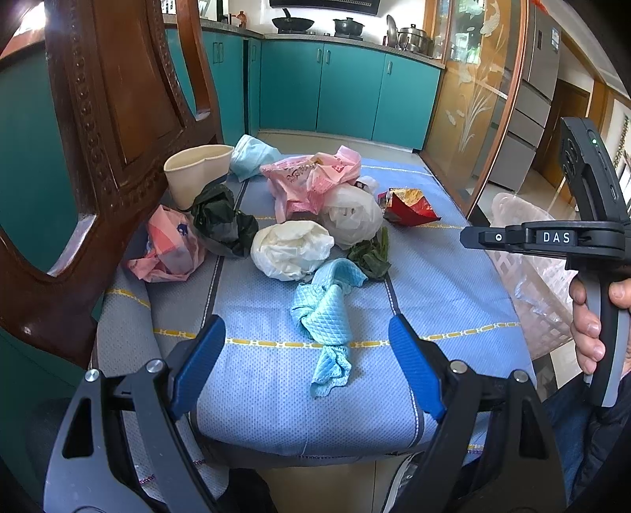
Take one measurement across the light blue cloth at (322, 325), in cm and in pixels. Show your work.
Physical size ≈ 4.2 cm
Edges: (294, 321), (351, 331)
Size in the image = √((351 - 294)² + (331 - 321)²) = 58 px
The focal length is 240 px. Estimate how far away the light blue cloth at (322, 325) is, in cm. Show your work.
Depth = focal length · physical size / size in the image = 240 · 4.2 / 58 = 17.4 cm
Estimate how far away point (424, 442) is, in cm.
12.6
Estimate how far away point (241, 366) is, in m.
0.162
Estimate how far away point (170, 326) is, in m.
0.177
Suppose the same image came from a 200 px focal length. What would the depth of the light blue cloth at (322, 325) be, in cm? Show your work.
Depth = focal length · physical size / size in the image = 200 · 4.2 / 58 = 14.5 cm
